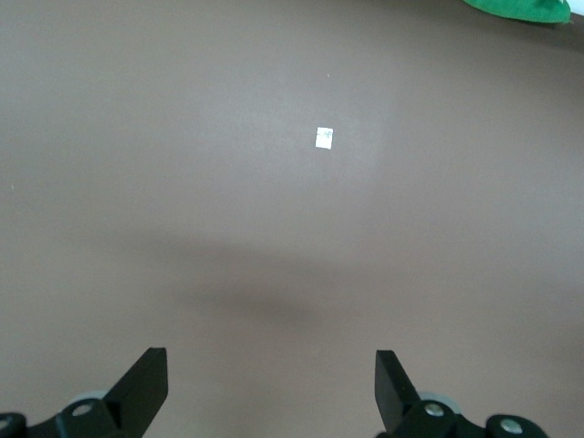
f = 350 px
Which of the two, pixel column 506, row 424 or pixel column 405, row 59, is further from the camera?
Pixel column 405, row 59

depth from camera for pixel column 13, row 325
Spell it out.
Fifty-six centimetres

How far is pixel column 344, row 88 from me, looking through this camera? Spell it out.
Fifty-four centimetres

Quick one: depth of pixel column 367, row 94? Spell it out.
Fifty-four centimetres

